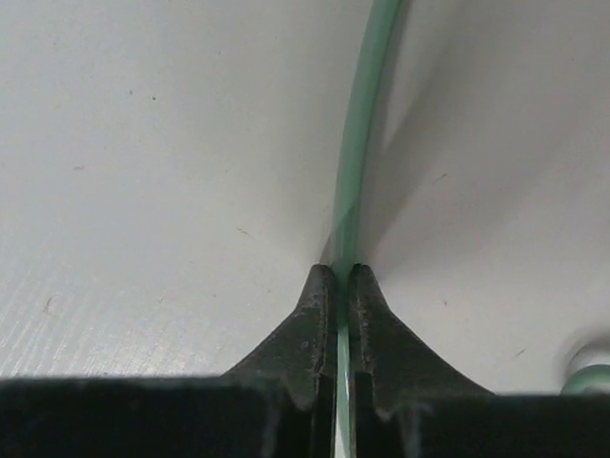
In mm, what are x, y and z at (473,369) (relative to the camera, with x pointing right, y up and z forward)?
(50, -42, 156)

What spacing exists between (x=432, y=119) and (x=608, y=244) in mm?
61

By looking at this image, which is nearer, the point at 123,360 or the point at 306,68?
the point at 306,68

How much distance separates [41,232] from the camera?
159mm

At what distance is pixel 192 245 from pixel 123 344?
0.039m

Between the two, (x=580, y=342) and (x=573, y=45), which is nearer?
(x=573, y=45)

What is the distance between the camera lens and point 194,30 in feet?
0.457

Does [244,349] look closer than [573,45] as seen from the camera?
No

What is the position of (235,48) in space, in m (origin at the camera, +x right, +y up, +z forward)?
(-0.018, 0.047, 0.139)

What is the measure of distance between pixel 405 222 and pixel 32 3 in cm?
11.3

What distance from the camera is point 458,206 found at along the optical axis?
0.143 m

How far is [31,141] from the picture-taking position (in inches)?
5.98

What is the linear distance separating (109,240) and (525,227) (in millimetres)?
117

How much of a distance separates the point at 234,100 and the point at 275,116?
0.012 meters

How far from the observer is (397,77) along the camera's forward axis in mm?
136

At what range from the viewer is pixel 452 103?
13.7cm

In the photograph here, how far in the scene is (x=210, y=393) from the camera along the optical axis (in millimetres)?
35

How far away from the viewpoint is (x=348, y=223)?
0.148 meters

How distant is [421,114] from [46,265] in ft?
0.378

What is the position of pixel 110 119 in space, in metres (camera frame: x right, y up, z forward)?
(-0.052, 0.030, 0.148)

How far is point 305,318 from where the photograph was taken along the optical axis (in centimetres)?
10.3
